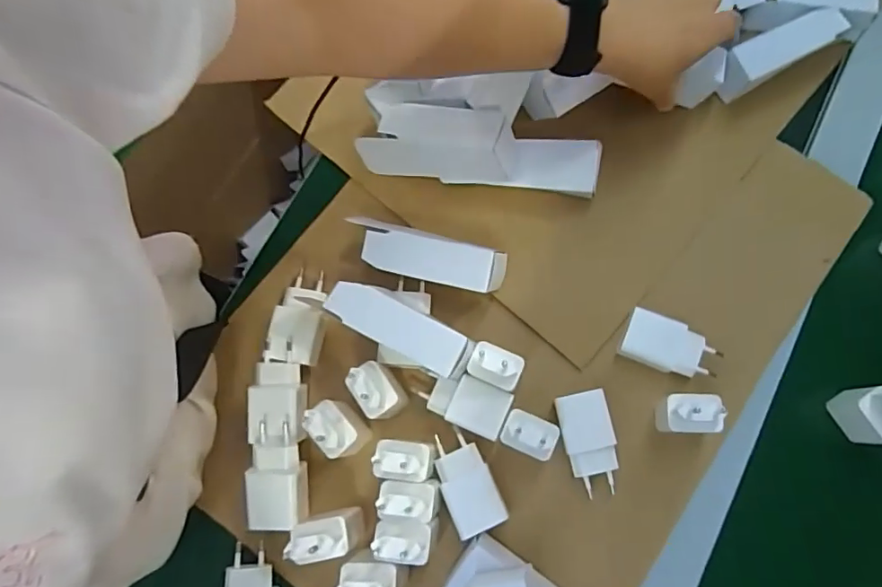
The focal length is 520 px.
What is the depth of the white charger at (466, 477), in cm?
40.1
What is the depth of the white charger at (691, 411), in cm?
38.8
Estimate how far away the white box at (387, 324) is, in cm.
39.1
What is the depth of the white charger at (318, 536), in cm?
37.6
